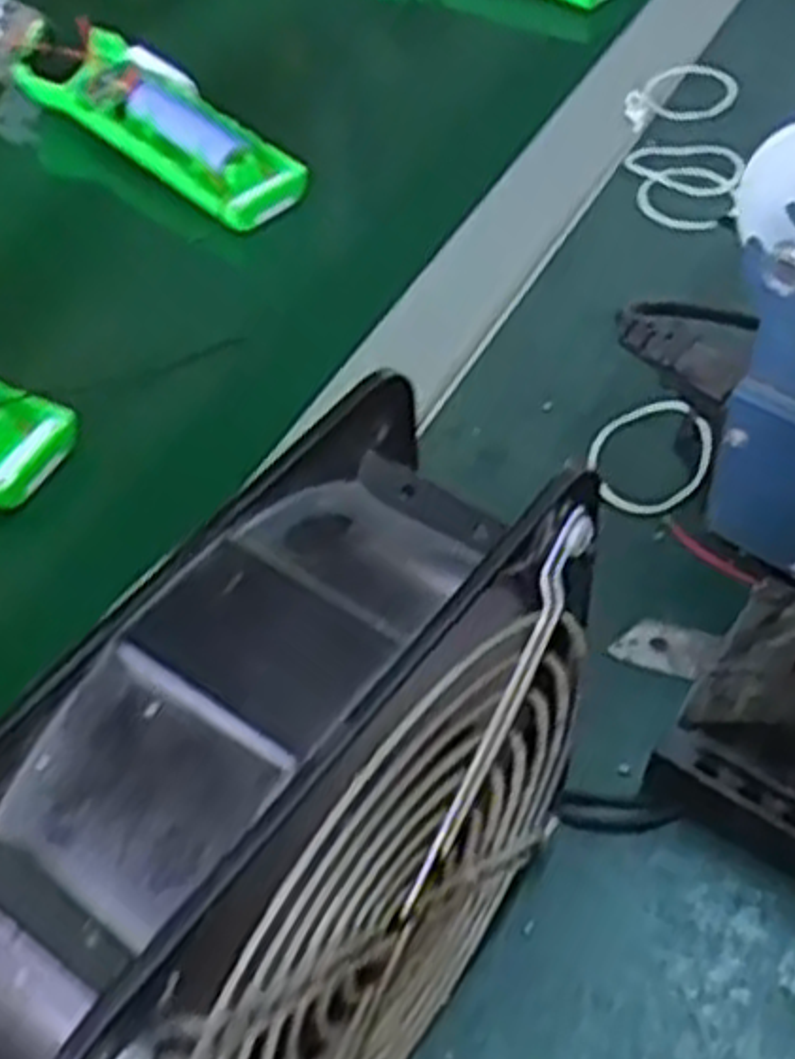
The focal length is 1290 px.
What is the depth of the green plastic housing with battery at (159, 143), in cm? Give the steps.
Endpoints: (29, 33), (295, 205)
Actual size ≈ 15.0 cm
Apparent size = √((295 − 29)² + (205 − 33)²) = 317 px
Depth = focal length × actual size / apparent size = 1290 × 15.0 / 317 = 61.0 cm
